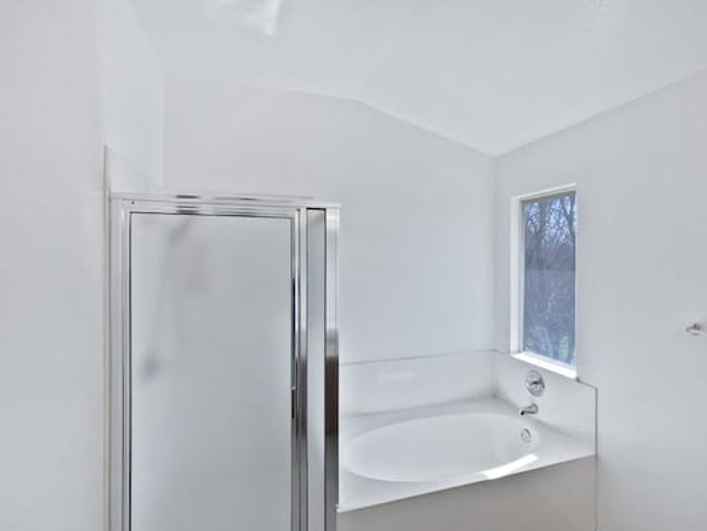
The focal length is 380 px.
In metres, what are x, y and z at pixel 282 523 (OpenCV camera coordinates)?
(-0.28, 1.03, 1.53)

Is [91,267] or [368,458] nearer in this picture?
[91,267]

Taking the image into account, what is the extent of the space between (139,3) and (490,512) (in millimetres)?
2696

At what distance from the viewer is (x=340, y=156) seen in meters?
2.53

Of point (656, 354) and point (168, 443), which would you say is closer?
point (168, 443)

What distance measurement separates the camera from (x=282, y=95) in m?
2.41

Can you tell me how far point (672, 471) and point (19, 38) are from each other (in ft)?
8.85

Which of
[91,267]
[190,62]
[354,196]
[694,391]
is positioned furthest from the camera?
[354,196]

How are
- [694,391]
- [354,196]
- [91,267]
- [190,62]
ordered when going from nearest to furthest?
[91,267], [694,391], [190,62], [354,196]

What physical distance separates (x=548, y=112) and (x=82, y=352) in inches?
93.4

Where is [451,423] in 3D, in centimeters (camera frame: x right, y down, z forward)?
(67, 108, 259)

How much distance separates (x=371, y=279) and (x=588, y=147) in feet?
4.86

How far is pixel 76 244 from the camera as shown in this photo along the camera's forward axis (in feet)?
3.75

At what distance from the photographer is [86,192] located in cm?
119

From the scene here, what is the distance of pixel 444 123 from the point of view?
254 centimetres

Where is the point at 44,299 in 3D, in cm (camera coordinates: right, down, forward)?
(-79, 9, 101)

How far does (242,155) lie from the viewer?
2.34 m

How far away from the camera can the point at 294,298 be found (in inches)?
59.6

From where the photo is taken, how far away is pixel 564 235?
2362 mm

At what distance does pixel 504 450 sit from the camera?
99.3 inches

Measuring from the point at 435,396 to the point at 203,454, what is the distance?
1759mm

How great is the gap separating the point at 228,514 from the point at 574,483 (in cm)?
171
